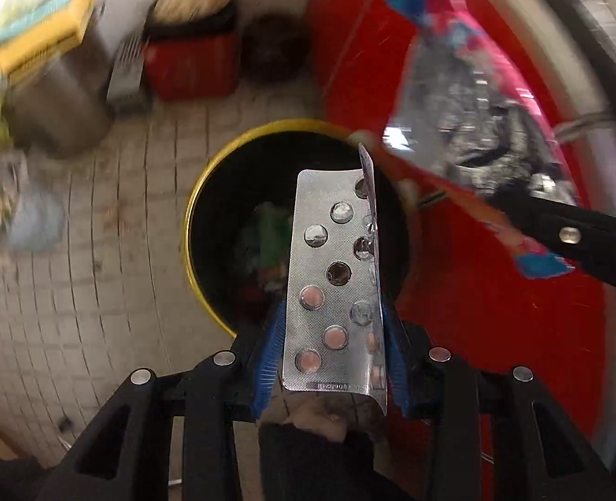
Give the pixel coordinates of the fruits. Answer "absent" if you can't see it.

absent

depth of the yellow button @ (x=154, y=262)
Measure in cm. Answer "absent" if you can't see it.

absent

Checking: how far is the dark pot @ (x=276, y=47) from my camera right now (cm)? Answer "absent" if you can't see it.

~69.8 cm.

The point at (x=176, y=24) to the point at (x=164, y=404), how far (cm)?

~82.7 cm.

